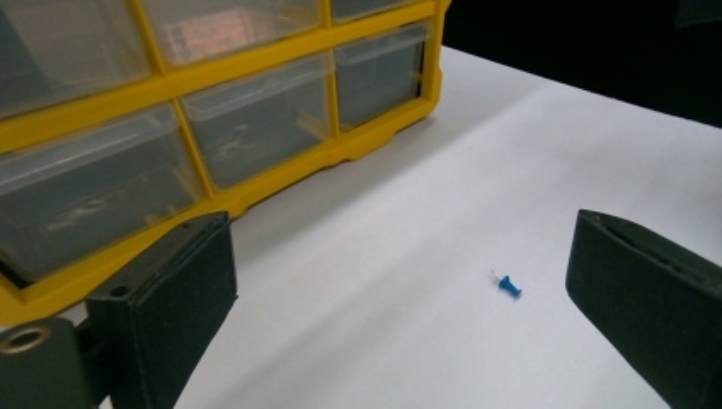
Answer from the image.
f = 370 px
### Please give distance of the pushpin near x=509, y=287 from the spot at pixel x=191, y=28. In inches, please. No need to be exact.
about 10 in

### Which object has the greater depth, the spot at pixel x=317, y=333 or the spot at pixel x=695, y=140?
the spot at pixel x=695, y=140

### Determine whether the spot at pixel x=693, y=299 or the pushpin near x=509, y=287 is closer to the camera.
the spot at pixel x=693, y=299

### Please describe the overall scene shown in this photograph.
A small blue pushpin lies on a plain white surface between the two dark jaws of a gripper. Behind it, on the left, stands a yellow-framed storage unit with translucent drawers. The background at the upper right is black.

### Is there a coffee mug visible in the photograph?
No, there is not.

### Let me check the distance from the spot at pixel x=317, y=333 to the spot at pixel x=695, y=140. In inches, please. No need to be exact.
about 16 in

